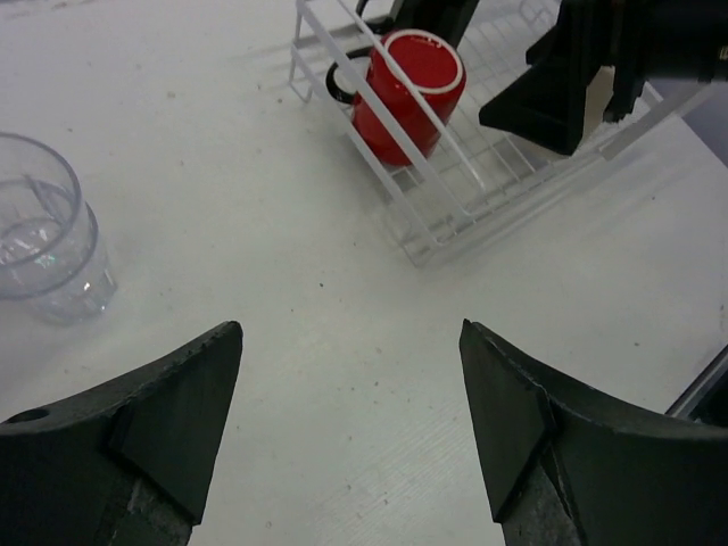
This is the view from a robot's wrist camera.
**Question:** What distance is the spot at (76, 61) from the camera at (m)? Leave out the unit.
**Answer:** 0.427

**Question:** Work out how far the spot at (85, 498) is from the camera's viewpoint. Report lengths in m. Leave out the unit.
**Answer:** 0.070

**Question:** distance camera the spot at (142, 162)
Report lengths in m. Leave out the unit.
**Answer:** 0.406

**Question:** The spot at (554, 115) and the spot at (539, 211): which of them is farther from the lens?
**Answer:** spot at (539, 211)

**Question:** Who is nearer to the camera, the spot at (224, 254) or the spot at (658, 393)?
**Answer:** spot at (224, 254)

